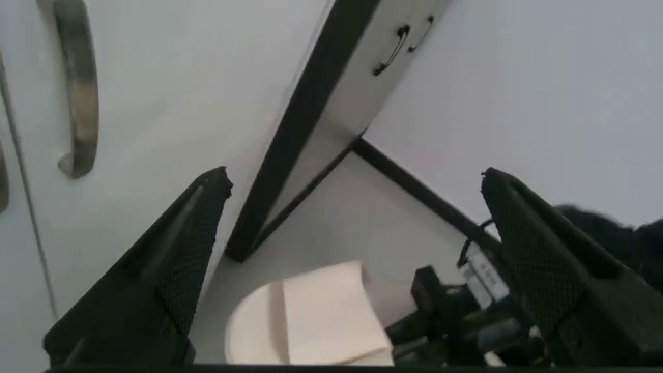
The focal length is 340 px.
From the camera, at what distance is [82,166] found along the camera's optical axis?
17.0cm

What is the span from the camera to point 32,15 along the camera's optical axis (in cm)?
12.6

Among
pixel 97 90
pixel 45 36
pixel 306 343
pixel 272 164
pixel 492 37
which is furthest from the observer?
pixel 492 37

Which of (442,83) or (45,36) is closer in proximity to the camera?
(45,36)

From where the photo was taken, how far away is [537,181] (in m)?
1.023

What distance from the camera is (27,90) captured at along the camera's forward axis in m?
0.134

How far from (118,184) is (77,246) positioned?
0.136ft

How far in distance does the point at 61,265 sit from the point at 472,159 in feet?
3.426

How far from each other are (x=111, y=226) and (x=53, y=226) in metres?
0.042

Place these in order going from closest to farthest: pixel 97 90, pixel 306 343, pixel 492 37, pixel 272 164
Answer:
pixel 97 90, pixel 306 343, pixel 272 164, pixel 492 37

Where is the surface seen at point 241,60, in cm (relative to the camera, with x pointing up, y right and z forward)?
(10.7, -7.1, 27.6)

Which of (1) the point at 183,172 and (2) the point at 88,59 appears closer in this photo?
(2) the point at 88,59

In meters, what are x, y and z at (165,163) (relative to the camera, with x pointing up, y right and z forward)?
(0.019, -0.116, 0.240)

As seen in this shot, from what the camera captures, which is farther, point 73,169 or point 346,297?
point 346,297

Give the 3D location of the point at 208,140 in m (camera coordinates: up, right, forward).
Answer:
(0.042, -0.101, 0.284)

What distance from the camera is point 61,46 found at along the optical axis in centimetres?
14.0

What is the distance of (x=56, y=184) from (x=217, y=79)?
0.133 metres

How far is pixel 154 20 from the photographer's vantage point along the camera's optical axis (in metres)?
0.178

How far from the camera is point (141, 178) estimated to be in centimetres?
22.2

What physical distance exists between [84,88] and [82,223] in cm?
8.0

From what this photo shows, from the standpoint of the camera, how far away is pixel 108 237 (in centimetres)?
21.5

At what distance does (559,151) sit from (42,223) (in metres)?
1.138

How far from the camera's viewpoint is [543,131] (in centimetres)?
95.5
